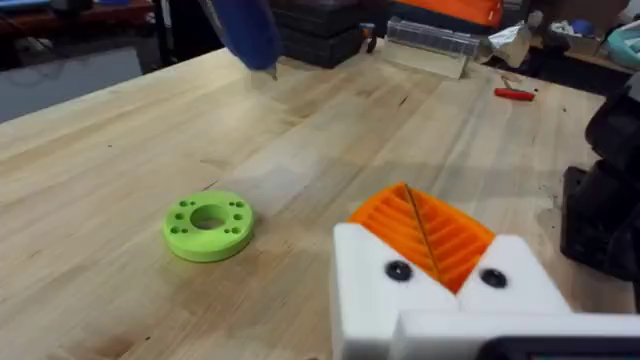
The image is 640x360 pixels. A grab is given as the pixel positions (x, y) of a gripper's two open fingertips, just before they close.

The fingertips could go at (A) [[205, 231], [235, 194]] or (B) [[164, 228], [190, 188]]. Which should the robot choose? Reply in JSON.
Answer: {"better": "A", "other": "finger_hits_object"}

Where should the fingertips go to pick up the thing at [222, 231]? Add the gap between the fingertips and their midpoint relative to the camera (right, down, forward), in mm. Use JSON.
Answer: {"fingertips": [[210, 226], [260, 252]], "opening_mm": 64, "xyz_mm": [-84, 56, 371]}

